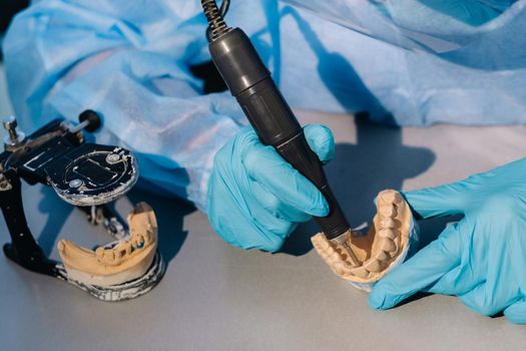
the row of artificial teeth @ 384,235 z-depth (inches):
23.9
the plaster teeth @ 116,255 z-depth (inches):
25.3
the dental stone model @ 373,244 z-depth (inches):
25.3
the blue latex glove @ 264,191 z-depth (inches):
24.9
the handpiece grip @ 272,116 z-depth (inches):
23.2
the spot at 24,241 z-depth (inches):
26.3
